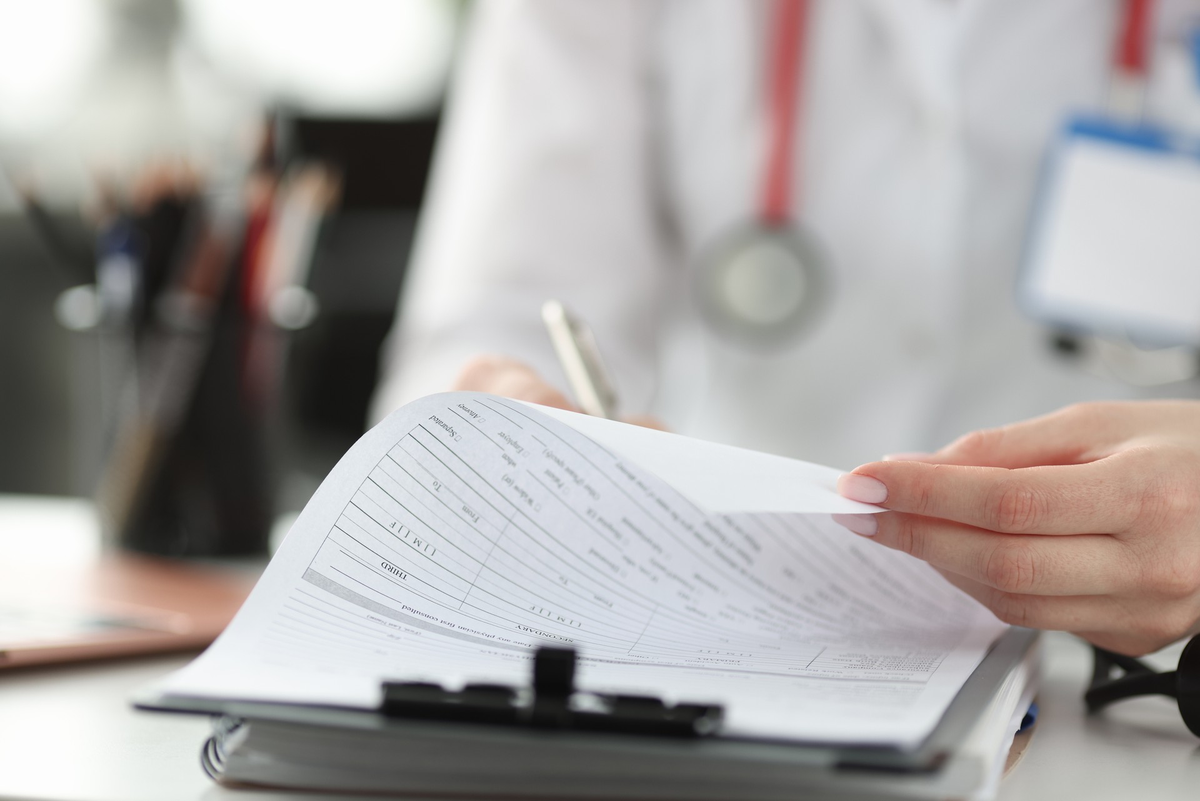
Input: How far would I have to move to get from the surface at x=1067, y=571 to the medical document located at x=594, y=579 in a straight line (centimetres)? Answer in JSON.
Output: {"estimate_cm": 14.6}
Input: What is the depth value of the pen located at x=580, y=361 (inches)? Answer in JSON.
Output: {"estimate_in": 23.7}
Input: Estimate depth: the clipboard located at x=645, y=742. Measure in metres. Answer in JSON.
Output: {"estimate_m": 0.396}
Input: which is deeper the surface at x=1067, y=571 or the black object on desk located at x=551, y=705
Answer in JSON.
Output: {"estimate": "surface at x=1067, y=571"}
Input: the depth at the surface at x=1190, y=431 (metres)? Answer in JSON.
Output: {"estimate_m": 0.537}
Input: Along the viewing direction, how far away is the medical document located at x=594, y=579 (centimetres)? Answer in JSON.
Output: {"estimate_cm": 50.8}
